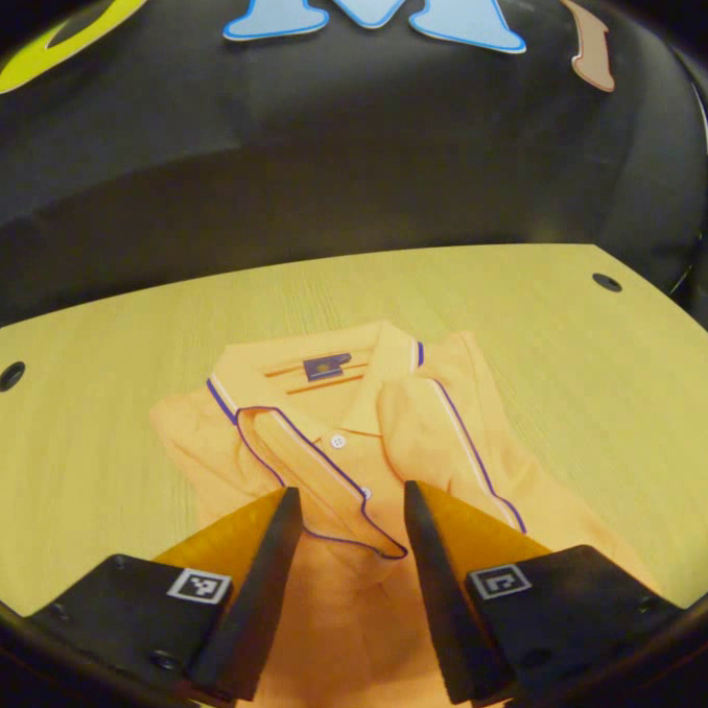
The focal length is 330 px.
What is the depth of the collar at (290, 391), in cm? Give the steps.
True span ≈ 15.7 cm
Edges: (219, 403), (411, 372)
Apparent span = √((411 - 219)² + (403 - 372)²) = 194 px
Distance = focal length · true span / apparent span = 330 · 15.7 / 194 = 26.7 cm
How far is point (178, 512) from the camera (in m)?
0.179
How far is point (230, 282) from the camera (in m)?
0.418
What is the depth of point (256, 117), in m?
0.304
